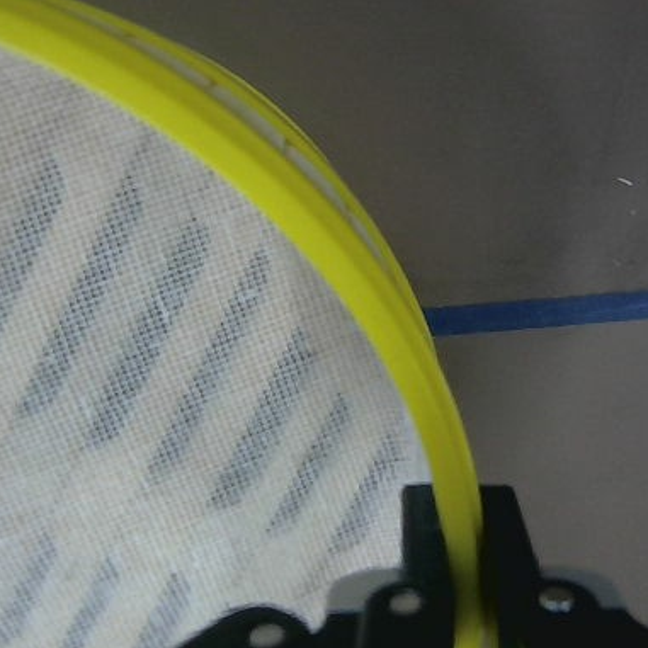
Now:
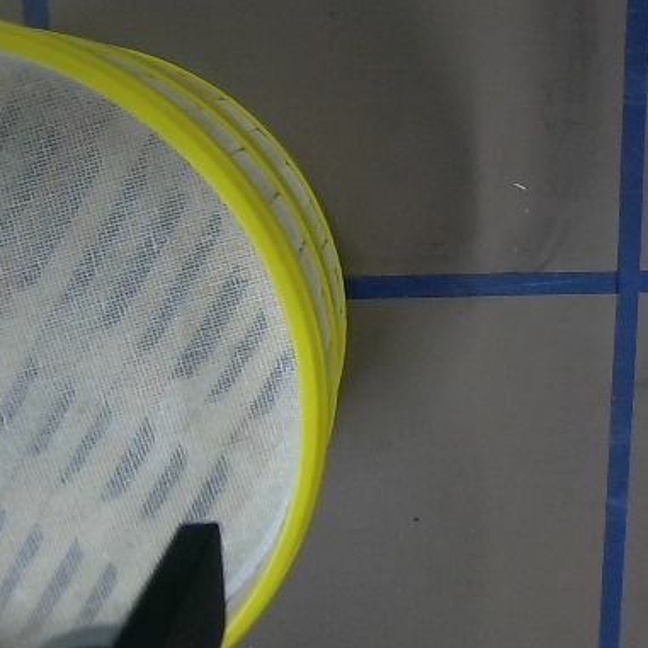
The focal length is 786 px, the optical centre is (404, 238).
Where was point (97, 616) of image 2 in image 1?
out of view
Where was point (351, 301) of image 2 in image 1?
hidden
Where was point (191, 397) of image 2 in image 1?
[240, 536]
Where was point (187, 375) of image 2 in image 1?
[232, 504]
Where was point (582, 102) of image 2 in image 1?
out of view
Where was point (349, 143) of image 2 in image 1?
[401, 133]
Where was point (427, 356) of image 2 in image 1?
[506, 404]
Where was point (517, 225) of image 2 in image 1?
[621, 231]
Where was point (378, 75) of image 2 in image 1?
[438, 38]
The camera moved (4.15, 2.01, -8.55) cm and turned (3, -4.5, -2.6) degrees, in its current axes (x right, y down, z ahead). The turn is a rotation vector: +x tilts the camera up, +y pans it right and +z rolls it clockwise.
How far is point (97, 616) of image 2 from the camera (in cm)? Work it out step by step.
Same point in image 1: out of view, so can't triangulate
Depth by eye ≈ 26.2 cm
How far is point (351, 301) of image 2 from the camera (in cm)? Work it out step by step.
Same point in image 1: hidden, so can't triangulate
Depth by eye ≈ 33.8 cm
